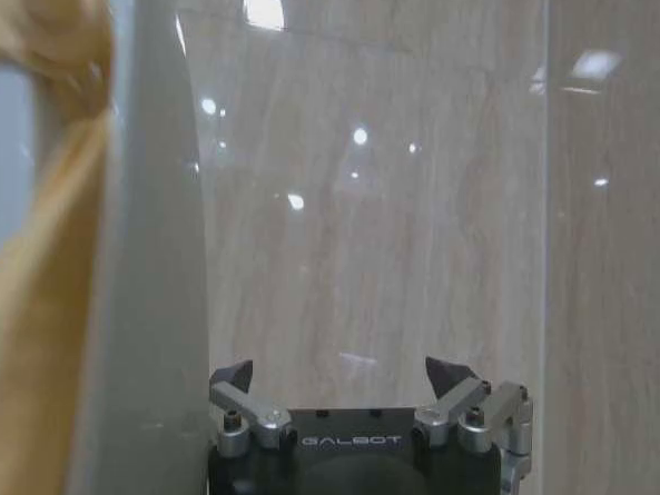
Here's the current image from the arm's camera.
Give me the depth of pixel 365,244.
Roughly 55.6 cm from the viewpoint.
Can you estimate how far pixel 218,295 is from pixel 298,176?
18.3 cm or so.
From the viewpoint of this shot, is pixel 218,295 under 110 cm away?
yes
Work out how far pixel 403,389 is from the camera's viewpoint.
Roughly 50.7 cm from the viewpoint.
